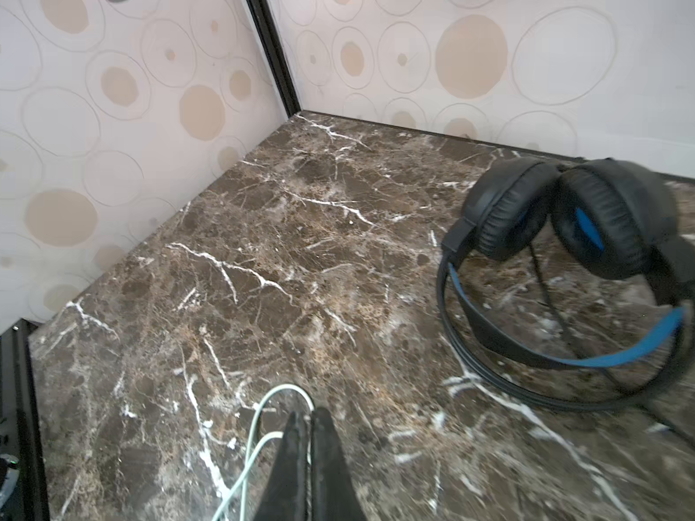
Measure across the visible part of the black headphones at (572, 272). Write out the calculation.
Physical size ≈ 20.0 cm
Opposite edges: (570, 410), (574, 165)
Size in pixels = √((574 − 570)² + (410 − 165)²) = 245 px
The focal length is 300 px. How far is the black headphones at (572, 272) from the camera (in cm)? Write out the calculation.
Depth = focal length × physical size ÷ size in pixels = 300 × 20.0 ÷ 245 = 24.5 cm
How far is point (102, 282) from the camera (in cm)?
55.5
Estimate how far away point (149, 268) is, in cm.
53.5
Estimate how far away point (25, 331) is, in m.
0.544
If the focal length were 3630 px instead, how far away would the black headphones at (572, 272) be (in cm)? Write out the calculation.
Depth = focal length × physical size ÷ size in pixels = 3630 × 20.0 ÷ 245 = 296.3 cm
